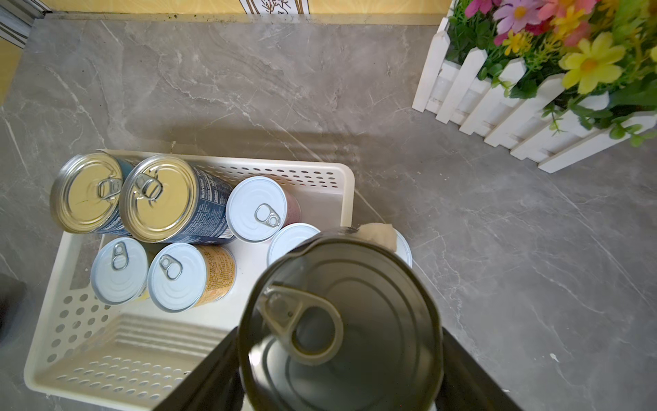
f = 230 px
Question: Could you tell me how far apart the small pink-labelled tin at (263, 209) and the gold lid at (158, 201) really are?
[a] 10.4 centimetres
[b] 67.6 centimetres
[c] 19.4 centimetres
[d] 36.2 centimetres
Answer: a

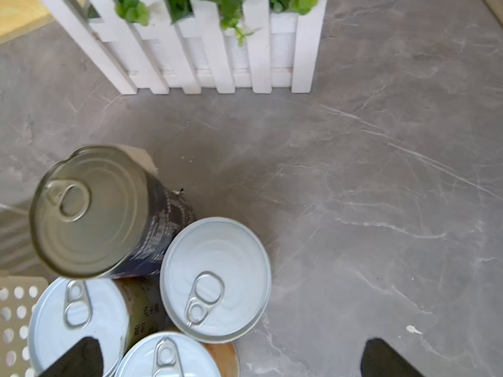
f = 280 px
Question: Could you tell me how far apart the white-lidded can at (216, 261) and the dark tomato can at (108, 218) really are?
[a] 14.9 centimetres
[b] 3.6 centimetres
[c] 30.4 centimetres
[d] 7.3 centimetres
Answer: d

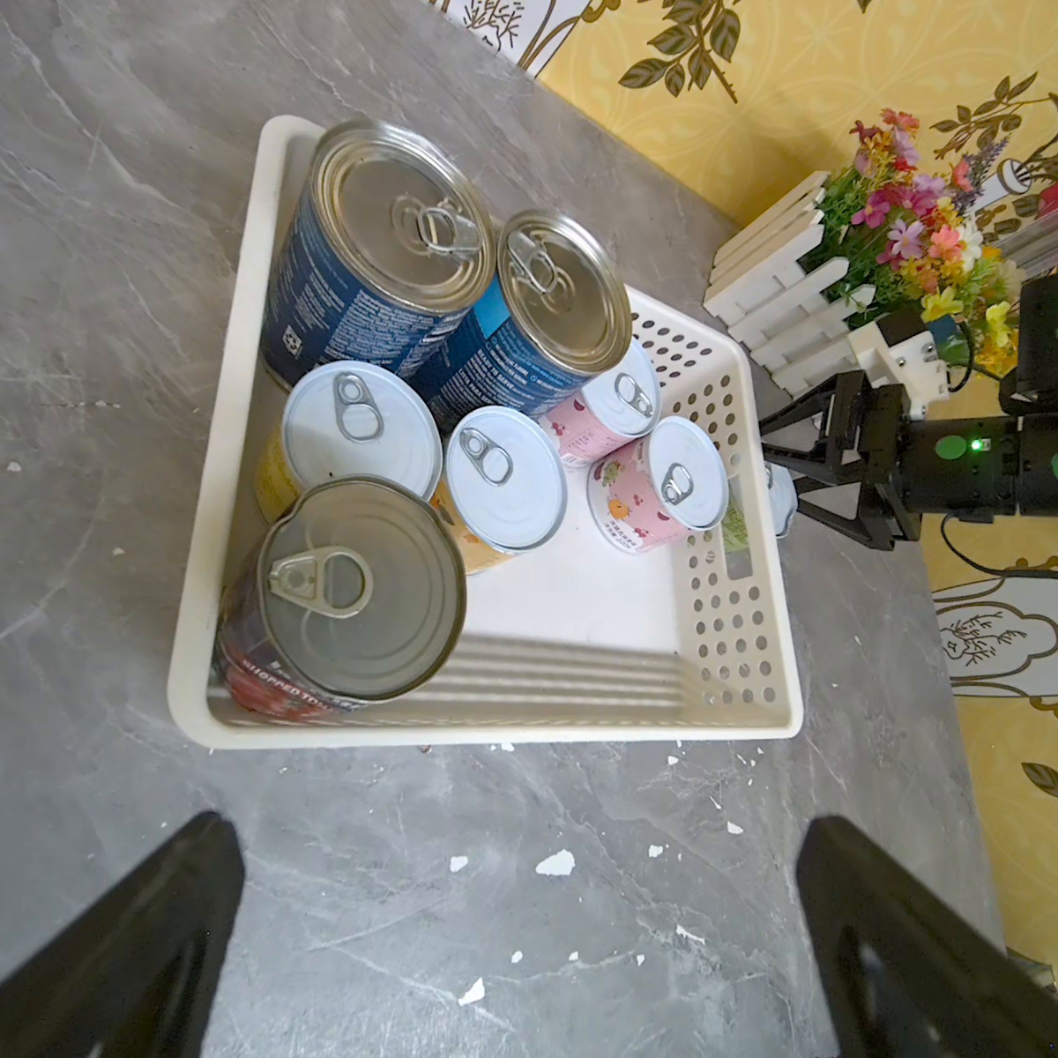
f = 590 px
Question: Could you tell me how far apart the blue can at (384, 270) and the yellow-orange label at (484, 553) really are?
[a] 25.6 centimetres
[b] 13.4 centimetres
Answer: b

